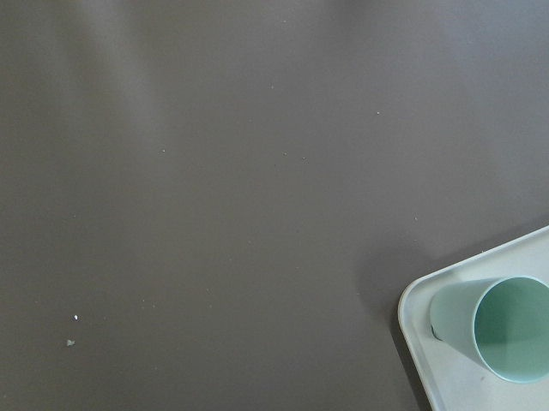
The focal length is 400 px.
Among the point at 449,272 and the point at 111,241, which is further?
the point at 449,272

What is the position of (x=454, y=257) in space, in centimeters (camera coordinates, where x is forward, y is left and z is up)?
(37.6, -16.9, -4.7)

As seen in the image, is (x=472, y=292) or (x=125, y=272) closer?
(x=472, y=292)

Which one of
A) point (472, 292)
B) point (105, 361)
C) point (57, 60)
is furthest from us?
point (57, 60)

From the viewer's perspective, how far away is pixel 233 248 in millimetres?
353

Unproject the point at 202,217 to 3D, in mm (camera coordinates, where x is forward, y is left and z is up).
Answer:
(353, 64, -9)

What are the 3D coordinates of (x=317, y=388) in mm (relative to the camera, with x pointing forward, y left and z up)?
(345, -37, -156)

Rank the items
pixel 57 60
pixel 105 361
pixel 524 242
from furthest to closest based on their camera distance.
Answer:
pixel 524 242 → pixel 57 60 → pixel 105 361

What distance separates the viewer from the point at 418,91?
1.294 ft

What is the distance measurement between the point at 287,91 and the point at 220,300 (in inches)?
8.00

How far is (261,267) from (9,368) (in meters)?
0.218

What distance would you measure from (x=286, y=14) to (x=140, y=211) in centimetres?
23.4

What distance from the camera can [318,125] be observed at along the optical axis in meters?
0.377

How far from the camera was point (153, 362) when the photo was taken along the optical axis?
33.2 centimetres

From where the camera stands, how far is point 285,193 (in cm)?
36.5

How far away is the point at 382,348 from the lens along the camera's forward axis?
35.6 centimetres

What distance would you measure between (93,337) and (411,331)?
27.4cm

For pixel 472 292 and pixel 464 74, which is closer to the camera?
pixel 472 292

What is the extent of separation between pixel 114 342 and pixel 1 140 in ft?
0.649

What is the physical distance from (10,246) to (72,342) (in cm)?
9.5

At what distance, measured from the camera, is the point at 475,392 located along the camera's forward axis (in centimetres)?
36.1

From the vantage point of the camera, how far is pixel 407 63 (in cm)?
39.7

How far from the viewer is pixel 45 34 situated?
0.358m
